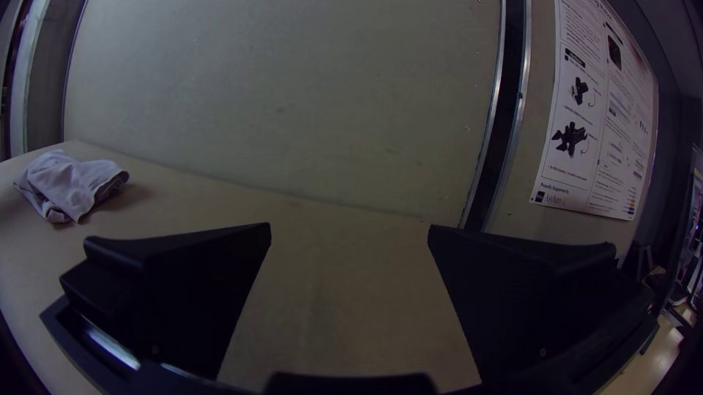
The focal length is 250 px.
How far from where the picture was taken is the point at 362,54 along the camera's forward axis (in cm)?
52.1

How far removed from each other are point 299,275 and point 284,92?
1.291ft

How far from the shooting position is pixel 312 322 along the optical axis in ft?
0.719

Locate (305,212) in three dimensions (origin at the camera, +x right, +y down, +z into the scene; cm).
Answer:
(-8.7, 9.0, 48.4)

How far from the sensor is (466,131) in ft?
1.860

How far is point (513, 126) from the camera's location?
557mm

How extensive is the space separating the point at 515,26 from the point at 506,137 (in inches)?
12.62

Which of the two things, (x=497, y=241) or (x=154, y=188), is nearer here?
(x=497, y=241)

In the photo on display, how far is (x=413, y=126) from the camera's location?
0.558 m

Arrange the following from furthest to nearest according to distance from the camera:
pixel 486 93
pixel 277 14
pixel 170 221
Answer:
1. pixel 486 93
2. pixel 277 14
3. pixel 170 221

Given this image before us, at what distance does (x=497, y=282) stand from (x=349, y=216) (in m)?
0.463

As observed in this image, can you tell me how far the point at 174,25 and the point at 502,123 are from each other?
35.83 inches

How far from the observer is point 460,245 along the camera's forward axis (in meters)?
0.080

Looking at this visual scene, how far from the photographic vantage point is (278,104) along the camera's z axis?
53.4 cm

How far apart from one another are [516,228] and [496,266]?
0.739 m

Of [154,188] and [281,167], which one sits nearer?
[154,188]

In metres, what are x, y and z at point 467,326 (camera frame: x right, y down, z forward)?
(0.041, 0.056, 0.068)

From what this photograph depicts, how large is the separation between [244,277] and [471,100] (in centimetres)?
61.3

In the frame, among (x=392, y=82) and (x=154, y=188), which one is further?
(x=392, y=82)

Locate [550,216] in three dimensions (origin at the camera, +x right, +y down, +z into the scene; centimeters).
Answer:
(65.6, 16.4, 62.1)

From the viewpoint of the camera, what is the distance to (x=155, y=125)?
0.523m

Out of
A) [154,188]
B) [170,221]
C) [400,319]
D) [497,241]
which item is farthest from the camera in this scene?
[154,188]

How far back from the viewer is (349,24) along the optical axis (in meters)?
0.505
